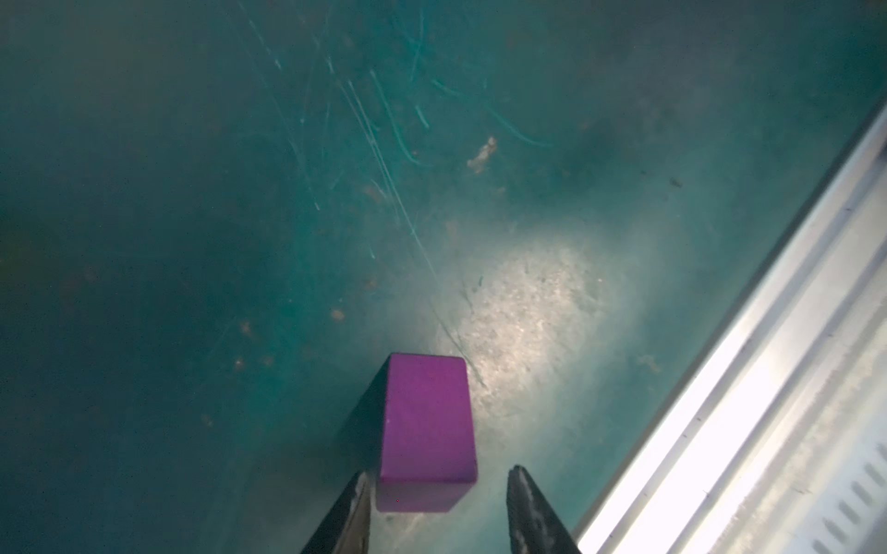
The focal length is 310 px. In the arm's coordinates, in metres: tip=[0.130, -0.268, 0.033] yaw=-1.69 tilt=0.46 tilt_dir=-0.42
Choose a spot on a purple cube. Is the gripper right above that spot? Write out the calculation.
Purple cube: at (428, 427)
Spot straight below the gripper: (435, 483)
Offset right in the picture: about -0.002 m
Offset up in the picture: about 0.016 m
Picture right, in the arm's axes = (cos(yaw), sin(yaw)) = (cos(-1.69), sin(-1.69)) = (-0.119, -0.993)
Picture up, in the arm's axes = (-sin(yaw), cos(yaw)) = (0.993, -0.119)
Move = offset right * picture right + offset up * picture up = -0.002 * (-0.119, -0.993) + 0.016 * (0.993, -0.119) = (0.016, 0.000) m
Target = tip + move = (0.130, -0.268) + (0.016, 0.000) = (0.146, -0.268) m
Length of the move = sqrt(0.016^2 + 0.000^2) = 0.016 m
Lined up (within 0.02 m)? 0.016 < 0.02, so yes
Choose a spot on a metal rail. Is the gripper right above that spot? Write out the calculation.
Metal rail: at (768, 359)
Spot straight below the gripper: (435, 483)
Offset right in the picture: about 0.158 m
Offset up in the picture: about 0.026 m
Picture right, in the arm's axes = (cos(yaw), sin(yaw)) = (cos(-1.69), sin(-1.69)) = (-0.119, -0.993)
Picture up, in the arm's axes = (-sin(yaw), cos(yaw)) = (0.993, -0.119)
Move = offset right * picture right + offset up * picture up = 0.158 * (-0.119, -0.993) + 0.026 * (0.993, -0.119) = (0.007, -0.160) m
Target = tip + move = (0.130, -0.268) + (0.007, -0.160) = (0.137, -0.428) m
Length of the move = sqrt(0.007^2 + (-0.160)^2) = 0.160 m
Lined up (within 0.02 m)? 0.160 >= 0.02, so no
